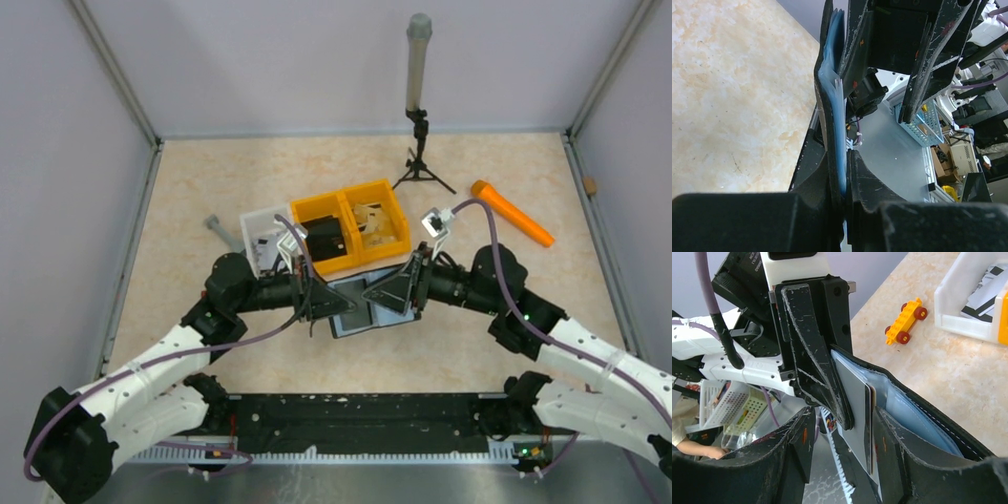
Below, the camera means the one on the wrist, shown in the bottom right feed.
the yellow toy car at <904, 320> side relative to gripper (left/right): Right
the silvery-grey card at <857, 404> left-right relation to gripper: Right
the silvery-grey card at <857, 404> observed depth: 16.6 centimeters
